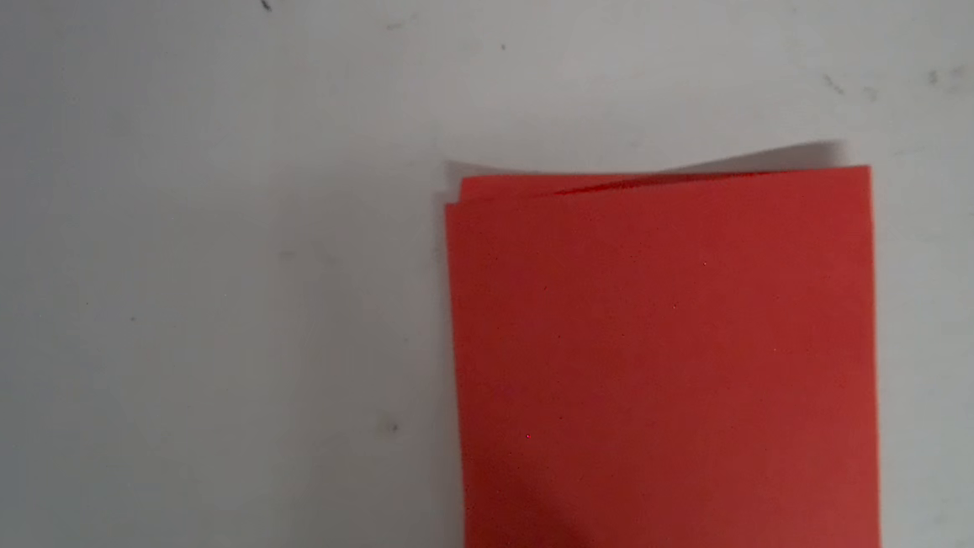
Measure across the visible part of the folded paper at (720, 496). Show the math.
True span ≈ 7.2 cm
Edges: (464, 503), (879, 493)
Apparent span = sqrt((879 - 464)^2 + (503 - 493)^2) = 415 px
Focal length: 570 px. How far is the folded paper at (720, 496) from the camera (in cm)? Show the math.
Distance from the camera = focal length * true span / apparent span = 570 * 7.2 / 415 = 9.9 cm
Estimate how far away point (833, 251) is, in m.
0.096
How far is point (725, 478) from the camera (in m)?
0.097
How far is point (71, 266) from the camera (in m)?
0.104
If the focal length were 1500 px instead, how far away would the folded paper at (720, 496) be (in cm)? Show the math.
Distance from the camera = focal length * true span / apparent span = 1500 * 7.2 / 415 = 26.0 cm
